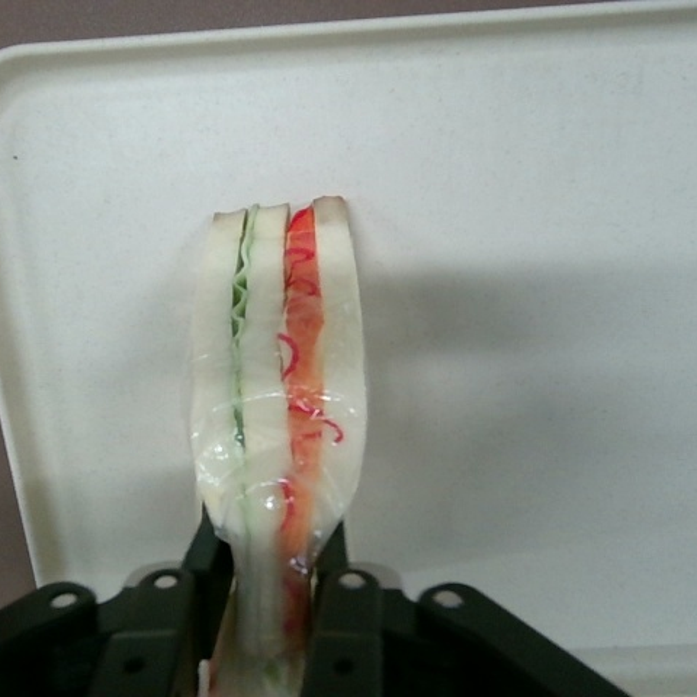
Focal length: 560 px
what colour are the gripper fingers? Black
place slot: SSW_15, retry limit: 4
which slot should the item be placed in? It should go in slot SSW_15.
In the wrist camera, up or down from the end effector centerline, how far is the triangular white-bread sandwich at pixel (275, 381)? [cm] up: 4.8 cm
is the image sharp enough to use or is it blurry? It's a bit soft and grainy, but the main details are still clear enough to make out.
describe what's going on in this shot A black two-finger gripper is at the bottom of the frame with a sandwich in clear plastic wrap between its fingers. Behind it is a pale off-white tray with a raised rim, otherwise empty, on a brownish surface.
